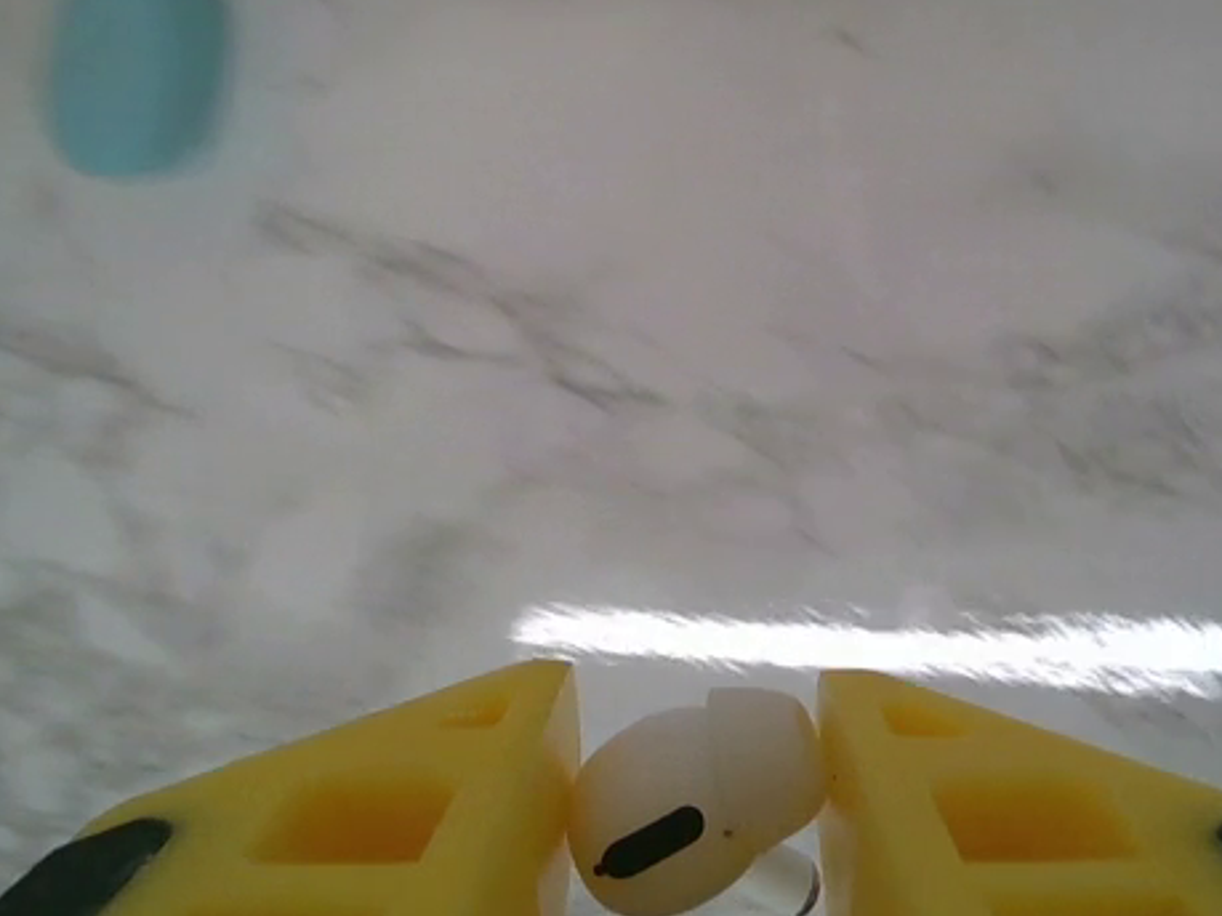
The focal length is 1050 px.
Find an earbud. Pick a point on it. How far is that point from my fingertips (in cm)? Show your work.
Where the fingertips would meet: pixel (696, 711), depth: about 9.3 cm
Earbud: pixel (696, 789), depth: about 8.6 cm
Ahead = object depth - fingertip depth = 8.6 - 9.3 = -0.7 cm
Right of the fingertips: about 0.0 cm
Down from the fingertips: about 0.4 cm
Distance = sqrt(ahead^2 + right^2 + down^2) = sqrt((-0.7)^2 + 0.0^2 + 0.4^2) = 0.8 cm
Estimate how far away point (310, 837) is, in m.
0.070
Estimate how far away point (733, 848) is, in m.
0.085
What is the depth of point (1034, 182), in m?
0.220
